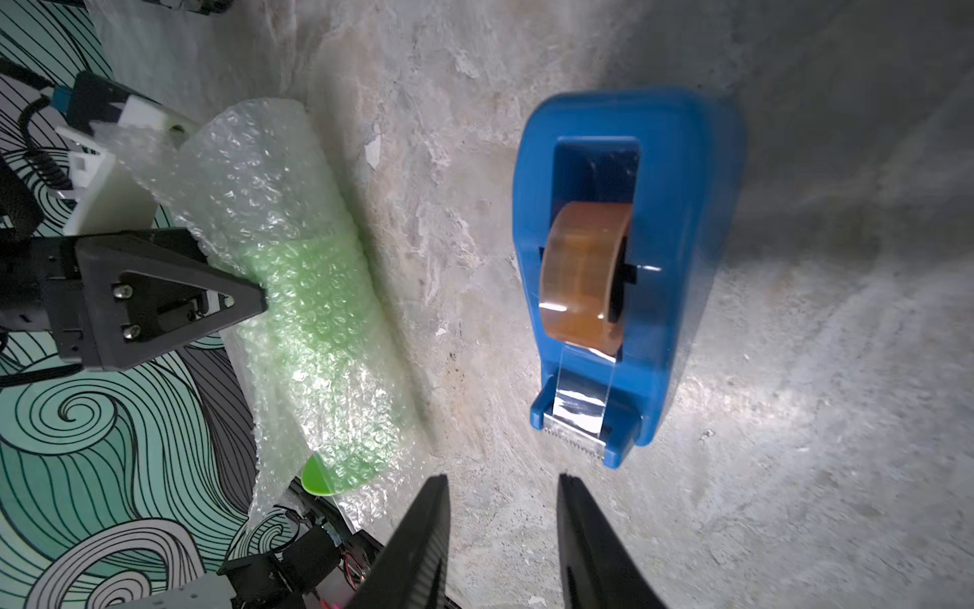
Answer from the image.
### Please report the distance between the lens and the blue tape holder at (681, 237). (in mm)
81 mm

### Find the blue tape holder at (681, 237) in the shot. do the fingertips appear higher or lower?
Lower

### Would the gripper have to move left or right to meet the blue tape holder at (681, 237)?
Right

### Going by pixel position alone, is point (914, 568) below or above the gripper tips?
Below

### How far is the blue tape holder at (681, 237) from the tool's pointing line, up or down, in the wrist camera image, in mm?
64 mm up

